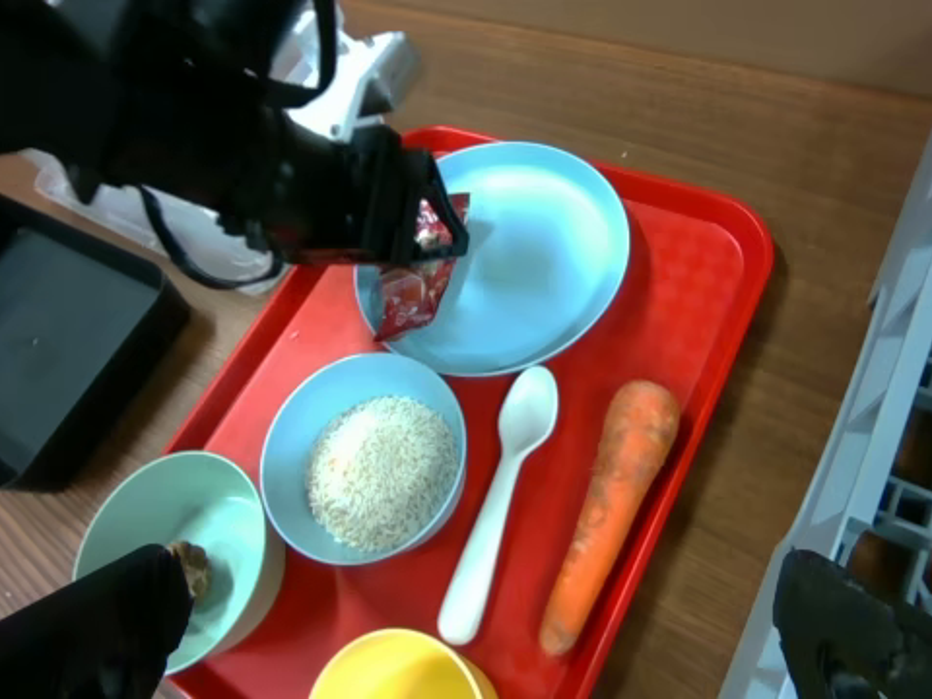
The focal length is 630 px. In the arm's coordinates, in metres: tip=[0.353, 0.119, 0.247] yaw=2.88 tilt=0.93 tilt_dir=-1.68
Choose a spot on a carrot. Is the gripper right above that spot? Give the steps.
Carrot: pixel (641, 420)
Going straight down, the gripper lands at: (577, 649)
Error right in the image ≈ 0.041 m
Error up in the image ≈ 0.106 m
Image right, in the arm's axes = (cos(yaw), sin(yaw)) = (cos(2.88), sin(2.88)) = (-0.966, 0.259)
Image up, in the arm's axes = (-sin(yaw), cos(yaw)) = (-0.259, -0.966)
Move = error right × image right + error up × image up = 0.041 × (-0.966, 0.259) + 0.106 × (-0.259, -0.966) = (-0.067, -0.092) m
New position = tip + move = (0.353, 0.119) + (-0.067, -0.092) = (0.286, 0.027) m
Distance to move = √((-0.067)² + (-0.092)²) = 0.114 m
Lined up (within 0.02 m)? 0.114 ≥ 0.02, so no
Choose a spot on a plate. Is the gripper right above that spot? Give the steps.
Plate: pixel (542, 268)
Going straight down, the gripper lands at: (577, 649)
Error right in the image ≈ -0.008 m
Error up in the image ≈ 0.229 m
Image right, in the arm's axes = (cos(yaw), sin(yaw)) = (cos(2.88), sin(2.88)) = (-0.966, 0.259)
Image up, in the arm's axes = (-sin(yaw), cos(yaw)) = (-0.259, -0.966)
Move = error right × image right + error up × image up = -0.008 × (-0.966, 0.259) + 0.229 × (-0.259, -0.966) = (-0.052, -0.223) m
New position = tip + move = (0.353, 0.119) + (-0.052, -0.223) = (0.301, -0.104) m
Distance to move = √((-0.052)² + (-0.223)²) = 0.229 m
Lined up (within 0.02 m)? 0.229 ≥ 0.02, so no
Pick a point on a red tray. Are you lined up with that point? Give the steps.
Red tray: pixel (666, 336)
Going straight down, the gripper lands at: (577, 649)
Error right in the image ≈ 0.064 m
Error up in the image ≈ 0.170 m
Image right, in the arm's axes = (cos(yaw), sin(yaw)) = (cos(2.88), sin(2.88)) = (-0.966, 0.259)
Image up, in the arm's axes = (-sin(yaw), cos(yaw)) = (-0.259, -0.966)
Move = error right × image right + error up × image up = 0.064 × (-0.966, 0.259) + 0.170 × (-0.259, -0.966) = (-0.106, -0.148) m
New position = tip + move = (0.353, 0.119) + (-0.106, -0.148) = (0.247, -0.029) m
Distance to move = √((-0.106)² + (-0.148)²) = 0.182 m
Lined up (within 0.02 m)? 0.182 ≥ 0.02, so no
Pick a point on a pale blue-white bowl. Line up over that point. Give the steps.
Pale blue-white bowl: pixel (364, 377)
Going straight down, the gripper lands at: (577, 649)
Error right in the image ≈ -0.117 m
Error up in the image ≈ 0.147 m
Image right, in the arm's axes = (cos(yaw), sin(yaw)) = (cos(2.88), sin(2.88)) = (-0.966, 0.259)
Image up, in the arm's axes = (-sin(yaw), cos(yaw)) = (-0.259, -0.966)
Move = error right × image right + error up × image up = -0.117 × (-0.966, 0.259) + 0.147 × (-0.259, -0.966) = (0.075, -0.172) m
New position = tip + move = (0.353, 0.119) + (0.075, -0.172) = (0.428, -0.053) m
Distance to move = √(0.075² + (-0.172)²) = 0.188 m
Lined up before moving (within 0.02 m)? 0.188 ≥ 0.02, so no
